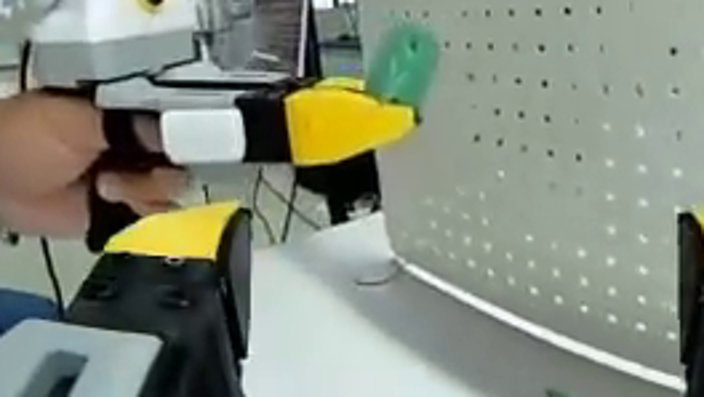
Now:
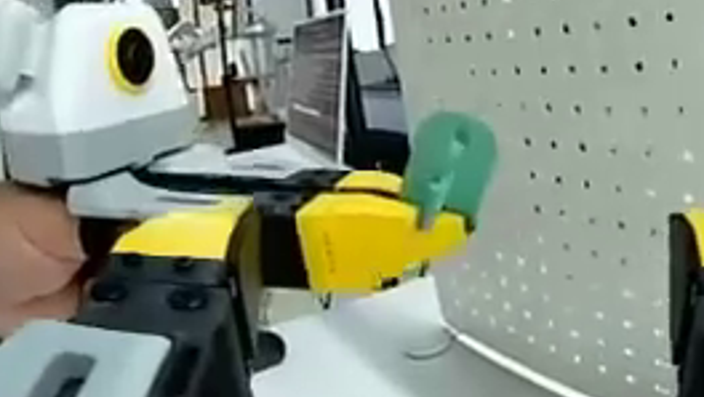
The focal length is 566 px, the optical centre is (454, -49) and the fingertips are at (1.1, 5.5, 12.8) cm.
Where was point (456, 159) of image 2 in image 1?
[409, 62]
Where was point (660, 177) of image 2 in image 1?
[611, 111]
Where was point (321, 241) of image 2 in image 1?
[303, 119]
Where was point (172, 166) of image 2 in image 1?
[177, 75]
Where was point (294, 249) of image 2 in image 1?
[281, 125]
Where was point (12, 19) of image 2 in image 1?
out of view
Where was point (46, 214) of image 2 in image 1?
[73, 111]
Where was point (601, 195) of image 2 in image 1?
[558, 128]
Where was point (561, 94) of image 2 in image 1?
[520, 35]
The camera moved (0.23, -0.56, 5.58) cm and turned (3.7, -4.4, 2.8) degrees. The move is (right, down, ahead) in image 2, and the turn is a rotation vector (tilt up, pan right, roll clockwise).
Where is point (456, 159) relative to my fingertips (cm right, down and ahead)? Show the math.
Match in image 1: (409, 62)
Lens distortion: too large to triangulate
Estimated depth ≈ 16.4 cm
Right of the camera ≈ 0.1 cm
Down from the camera ≈ 6.3 cm
From the fingertips = (right, down, depth) - fingertips = (0.1, 6.3, 16.4) - (1.1, 5.5, 12.8) = (-1.0, 0.8, 3.6) cm
If I closed now, would that point be between the fingertips? no
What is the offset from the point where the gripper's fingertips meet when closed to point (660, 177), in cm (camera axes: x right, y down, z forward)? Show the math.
Match in image 1: (611, 111)
Lens distortion: too large to triangulate
Estimated depth ≈ 29.1 cm
Right of the camera ≈ 11.8 cm
Down from the camera ≈ 12.9 cm
From the fingertips = (right, down, depth) - fingertips = (11.8, 12.9, 29.1) - (1.1, 5.5, 12.8) = (10.7, 7.4, 16.3) cm
If I closed now, would that point be between the fingertips? no
